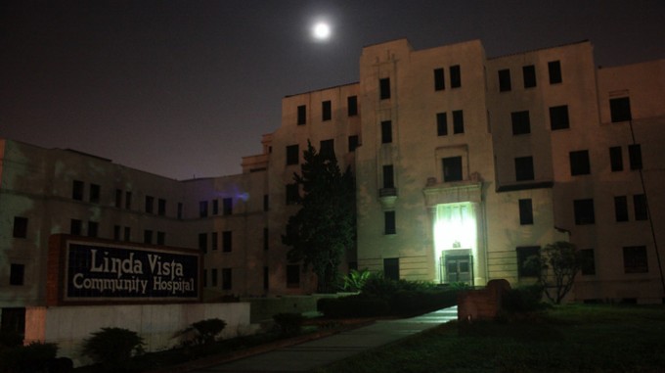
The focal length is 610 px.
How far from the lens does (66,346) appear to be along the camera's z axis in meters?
15.3

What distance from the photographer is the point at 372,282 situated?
35094 millimetres

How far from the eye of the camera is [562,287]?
40.1 meters

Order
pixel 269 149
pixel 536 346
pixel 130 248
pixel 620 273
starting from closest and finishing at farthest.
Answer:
pixel 536 346
pixel 130 248
pixel 620 273
pixel 269 149

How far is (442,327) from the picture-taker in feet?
62.3

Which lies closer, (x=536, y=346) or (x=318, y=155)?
(x=536, y=346)

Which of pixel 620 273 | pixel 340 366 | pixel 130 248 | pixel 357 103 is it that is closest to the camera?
pixel 340 366

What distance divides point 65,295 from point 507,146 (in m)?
38.2

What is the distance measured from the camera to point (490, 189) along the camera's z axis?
4475 centimetres

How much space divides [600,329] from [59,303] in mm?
15279

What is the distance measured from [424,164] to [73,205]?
2785cm

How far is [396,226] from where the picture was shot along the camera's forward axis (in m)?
47.7

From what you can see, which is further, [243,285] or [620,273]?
[243,285]

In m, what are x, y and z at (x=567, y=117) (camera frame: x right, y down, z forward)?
(17.72, -5.16, 45.78)

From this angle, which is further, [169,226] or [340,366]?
[169,226]

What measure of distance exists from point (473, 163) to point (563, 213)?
24.4 ft

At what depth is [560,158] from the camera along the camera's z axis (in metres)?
45.4

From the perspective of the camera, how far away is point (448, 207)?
45.7 m

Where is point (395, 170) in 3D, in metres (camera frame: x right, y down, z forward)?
(5.02, -1.24, 48.31)

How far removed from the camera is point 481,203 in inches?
1752

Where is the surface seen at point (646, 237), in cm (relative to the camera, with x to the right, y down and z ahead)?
(2170, 351, 4194)

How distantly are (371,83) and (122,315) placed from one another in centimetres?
3675

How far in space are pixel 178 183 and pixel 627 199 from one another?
41.4 meters
